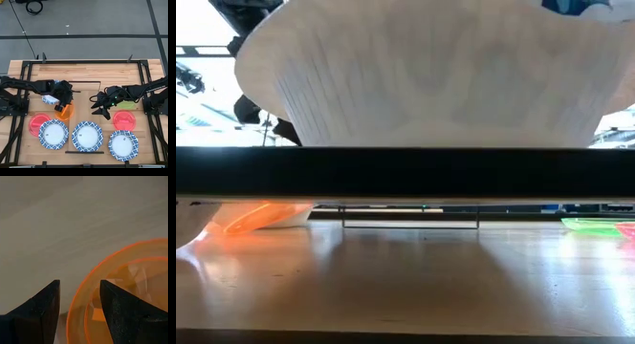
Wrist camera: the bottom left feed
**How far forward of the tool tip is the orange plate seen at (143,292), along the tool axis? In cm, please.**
2.1 cm

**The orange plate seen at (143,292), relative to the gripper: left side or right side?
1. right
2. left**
1

